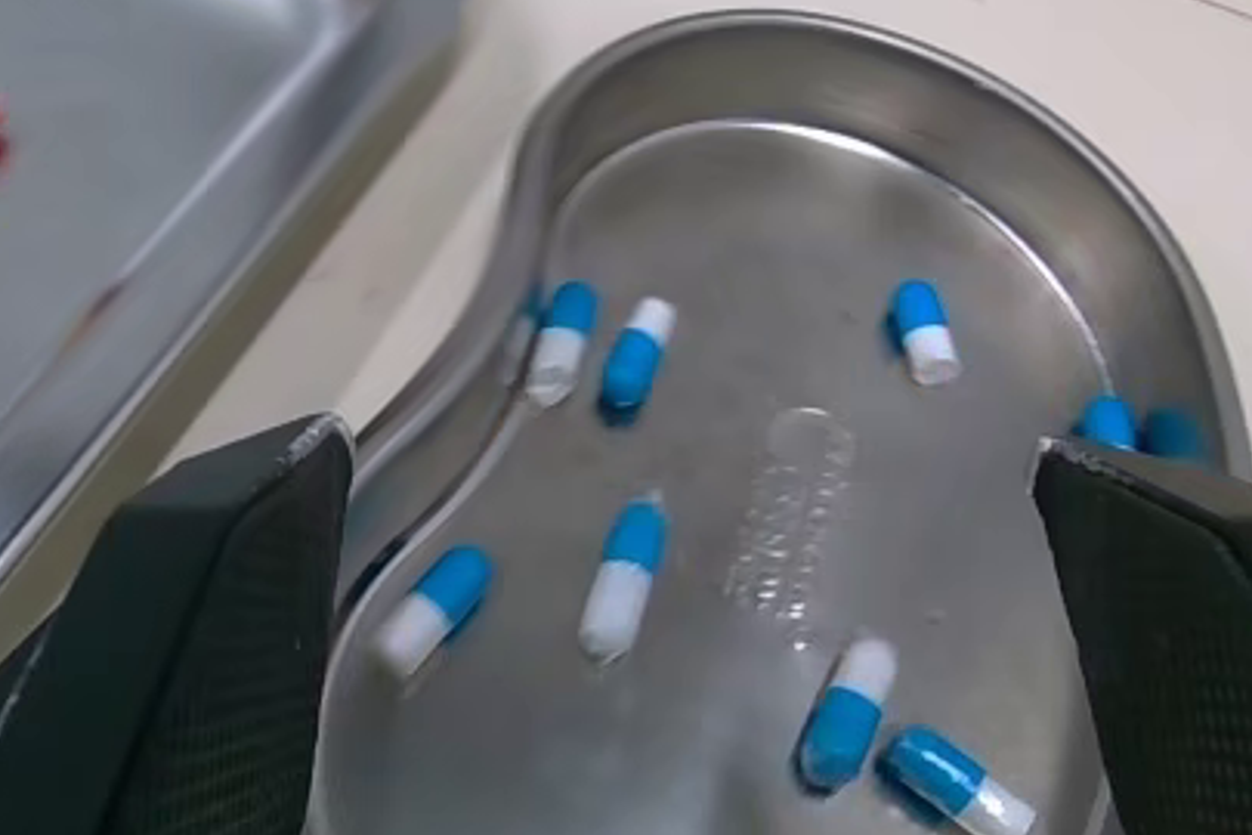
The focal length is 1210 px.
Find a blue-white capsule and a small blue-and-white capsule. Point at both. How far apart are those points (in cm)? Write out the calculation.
Blue-white capsule: at (635, 555), depth ≈ 16.7 cm
Small blue-and-white capsule: at (455, 586), depth ≈ 15.6 cm
Offset in the image plane ≈ 2.4 cm
Depth offset = 16.7 − 15.6 = 1.1 cm
Total distance = √(offset in the image plane² + depth offset²) = √(2.4² + 1.1²) = 2.6 cm
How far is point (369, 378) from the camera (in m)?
0.182
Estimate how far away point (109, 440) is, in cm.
14.4
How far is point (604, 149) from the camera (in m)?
0.204
